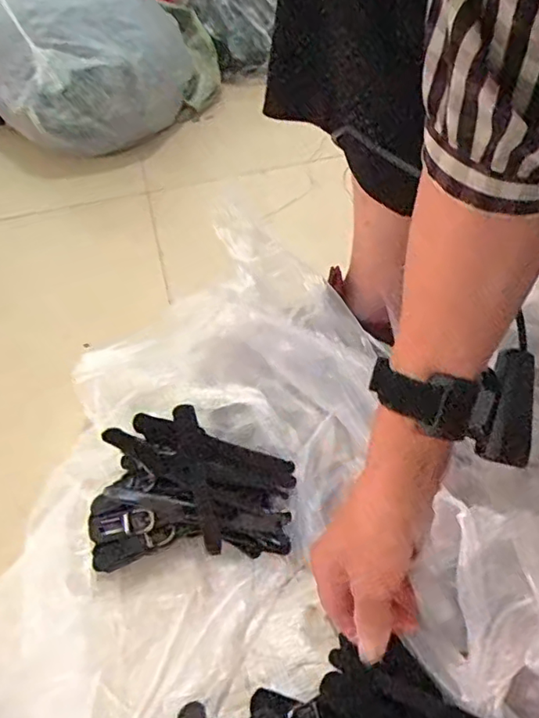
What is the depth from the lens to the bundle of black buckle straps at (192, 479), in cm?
43.3
